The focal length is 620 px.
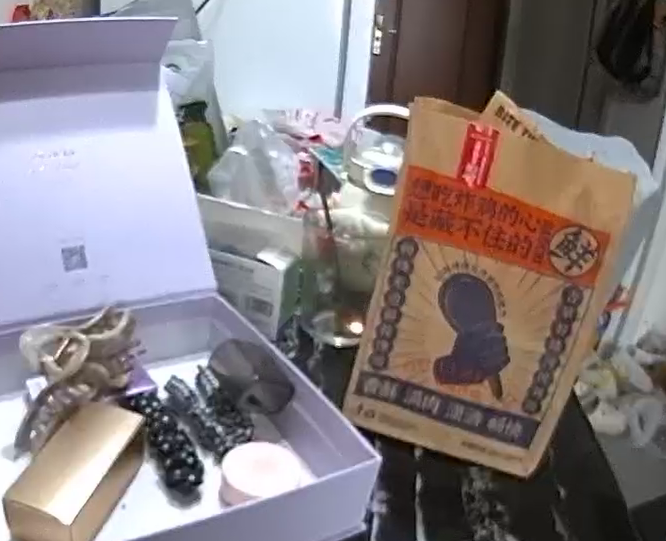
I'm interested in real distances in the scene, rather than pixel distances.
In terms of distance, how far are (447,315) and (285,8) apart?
83.6 cm

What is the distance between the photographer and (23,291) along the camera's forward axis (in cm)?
40.9

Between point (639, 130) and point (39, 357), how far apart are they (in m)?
2.218

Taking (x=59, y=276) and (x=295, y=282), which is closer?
(x=59, y=276)

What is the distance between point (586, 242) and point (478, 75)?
12.539ft

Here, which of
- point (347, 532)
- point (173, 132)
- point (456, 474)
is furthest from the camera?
point (173, 132)

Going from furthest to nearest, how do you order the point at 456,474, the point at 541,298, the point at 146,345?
the point at 146,345 → the point at 456,474 → the point at 541,298

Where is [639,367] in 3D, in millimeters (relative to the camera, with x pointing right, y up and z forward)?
(1100, -291, 1975)

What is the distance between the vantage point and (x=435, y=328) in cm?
41.2

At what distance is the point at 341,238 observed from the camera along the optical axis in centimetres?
60.0

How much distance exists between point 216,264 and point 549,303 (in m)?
0.294

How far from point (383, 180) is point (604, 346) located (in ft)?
5.796

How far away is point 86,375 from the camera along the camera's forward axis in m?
0.379

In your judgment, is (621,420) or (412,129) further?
(621,420)

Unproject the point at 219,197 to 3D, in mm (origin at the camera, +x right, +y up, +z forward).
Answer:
(-111, 74, 604)

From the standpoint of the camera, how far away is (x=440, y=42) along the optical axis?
3.810m

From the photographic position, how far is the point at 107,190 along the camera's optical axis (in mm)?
464

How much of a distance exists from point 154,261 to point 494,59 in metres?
3.817

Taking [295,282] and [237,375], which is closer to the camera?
[237,375]

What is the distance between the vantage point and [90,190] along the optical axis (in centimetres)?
45.6

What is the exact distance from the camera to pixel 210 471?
0.378 m

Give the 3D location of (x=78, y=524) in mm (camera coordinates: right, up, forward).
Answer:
(-131, -133, 283)

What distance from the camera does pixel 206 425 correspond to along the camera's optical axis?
1.286ft
